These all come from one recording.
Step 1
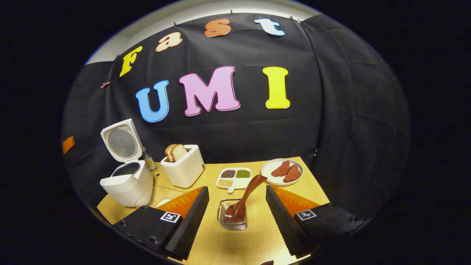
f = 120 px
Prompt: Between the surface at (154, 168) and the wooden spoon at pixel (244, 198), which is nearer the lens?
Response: Closer: the wooden spoon at pixel (244, 198)

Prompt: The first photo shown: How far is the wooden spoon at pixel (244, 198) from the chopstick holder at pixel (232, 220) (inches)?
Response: I get 2.9 inches.

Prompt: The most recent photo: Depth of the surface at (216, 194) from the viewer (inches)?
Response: About 16.4 inches.

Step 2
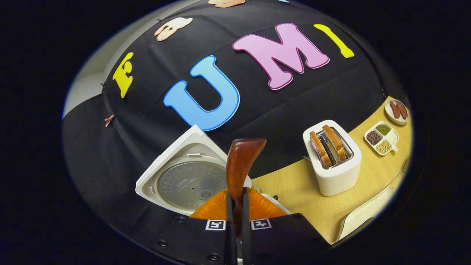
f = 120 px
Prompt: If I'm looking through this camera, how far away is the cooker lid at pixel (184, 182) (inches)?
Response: Estimated at 7.9 inches.

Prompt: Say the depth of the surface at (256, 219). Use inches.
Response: It's 2.6 inches away.

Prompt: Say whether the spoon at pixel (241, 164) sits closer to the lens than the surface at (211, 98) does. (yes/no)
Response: yes

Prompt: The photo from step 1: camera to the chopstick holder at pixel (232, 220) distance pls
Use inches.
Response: About 8.4 inches from the camera.

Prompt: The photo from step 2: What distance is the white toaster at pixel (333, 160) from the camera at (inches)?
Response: Looks like 8.3 inches.

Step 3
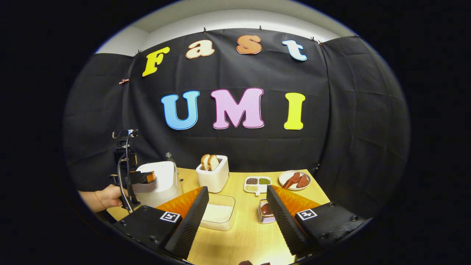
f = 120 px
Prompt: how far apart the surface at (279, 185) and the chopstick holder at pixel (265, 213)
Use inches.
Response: Somewhere around 11.4 inches.

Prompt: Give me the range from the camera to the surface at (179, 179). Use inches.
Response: Roughly 26.2 inches from the viewpoint.

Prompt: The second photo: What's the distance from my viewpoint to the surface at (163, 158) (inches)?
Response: Around 6.7 inches.

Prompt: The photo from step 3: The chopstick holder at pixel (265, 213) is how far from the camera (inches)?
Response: I'd estimate 12.2 inches.

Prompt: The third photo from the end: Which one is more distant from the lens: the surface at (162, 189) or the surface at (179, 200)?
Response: The surface at (162, 189) is more distant.

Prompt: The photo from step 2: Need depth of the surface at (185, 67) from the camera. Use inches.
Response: Roughly 16.5 inches.

